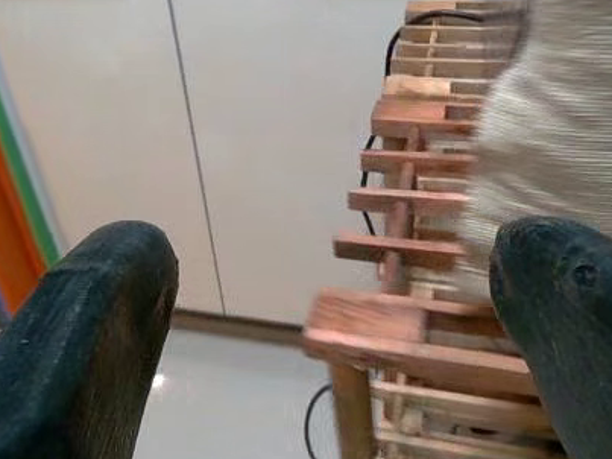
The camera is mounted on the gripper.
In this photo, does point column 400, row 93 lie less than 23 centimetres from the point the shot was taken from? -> No
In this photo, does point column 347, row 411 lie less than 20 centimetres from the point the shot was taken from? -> No
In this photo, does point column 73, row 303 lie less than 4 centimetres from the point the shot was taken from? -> No
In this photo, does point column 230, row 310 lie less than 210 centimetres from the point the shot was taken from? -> Yes
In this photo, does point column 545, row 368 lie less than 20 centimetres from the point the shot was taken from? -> Yes
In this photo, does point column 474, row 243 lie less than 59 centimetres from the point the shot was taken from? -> Yes
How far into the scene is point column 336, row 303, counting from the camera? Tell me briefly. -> 29.3 centimetres, roughly.
